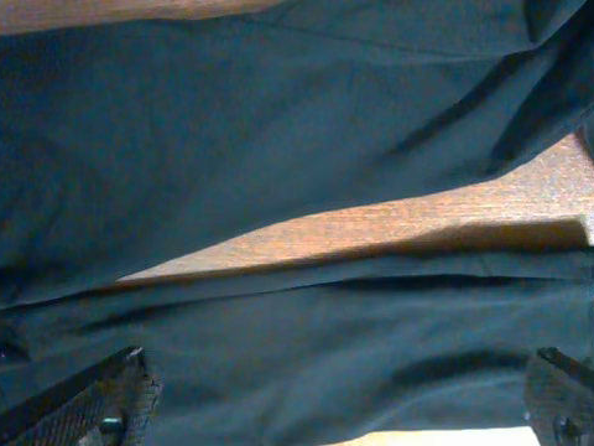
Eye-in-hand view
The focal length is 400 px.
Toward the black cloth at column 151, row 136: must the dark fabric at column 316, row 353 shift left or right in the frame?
Left
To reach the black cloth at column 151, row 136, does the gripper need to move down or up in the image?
Up
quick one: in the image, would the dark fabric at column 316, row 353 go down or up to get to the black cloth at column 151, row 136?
Up
